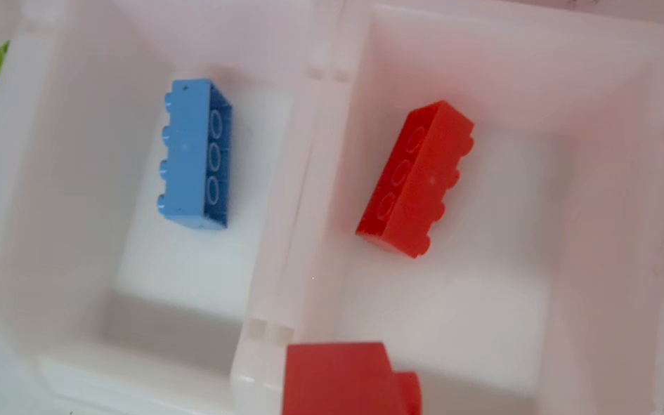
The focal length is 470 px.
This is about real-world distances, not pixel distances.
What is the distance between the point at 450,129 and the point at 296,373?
0.494 ft

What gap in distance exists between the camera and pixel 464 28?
0.565 ft

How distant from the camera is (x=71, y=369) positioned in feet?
0.673

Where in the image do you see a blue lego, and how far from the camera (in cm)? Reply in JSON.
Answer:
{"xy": [197, 154], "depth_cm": 22.5}

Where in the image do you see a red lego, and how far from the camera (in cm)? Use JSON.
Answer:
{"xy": [416, 180], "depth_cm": 20.3}

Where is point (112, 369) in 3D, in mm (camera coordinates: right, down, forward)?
(-97, 68, 211)

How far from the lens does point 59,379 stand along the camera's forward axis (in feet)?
0.681

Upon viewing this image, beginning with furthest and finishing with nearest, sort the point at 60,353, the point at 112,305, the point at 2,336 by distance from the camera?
the point at 112,305 > the point at 60,353 > the point at 2,336

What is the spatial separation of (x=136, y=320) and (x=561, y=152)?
0.229 metres

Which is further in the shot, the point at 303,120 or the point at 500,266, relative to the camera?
the point at 500,266

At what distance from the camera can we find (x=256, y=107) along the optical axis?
26.0cm

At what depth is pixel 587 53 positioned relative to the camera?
0.166 meters

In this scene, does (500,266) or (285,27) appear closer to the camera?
(285,27)

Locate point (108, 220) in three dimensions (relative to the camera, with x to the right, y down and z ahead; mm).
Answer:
(-110, 7, 240)

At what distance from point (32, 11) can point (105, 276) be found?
11.6 centimetres

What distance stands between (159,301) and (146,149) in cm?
7.6

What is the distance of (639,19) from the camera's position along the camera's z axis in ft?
0.785

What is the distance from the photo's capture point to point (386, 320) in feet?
0.741

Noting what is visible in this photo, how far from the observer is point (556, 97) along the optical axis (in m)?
0.197
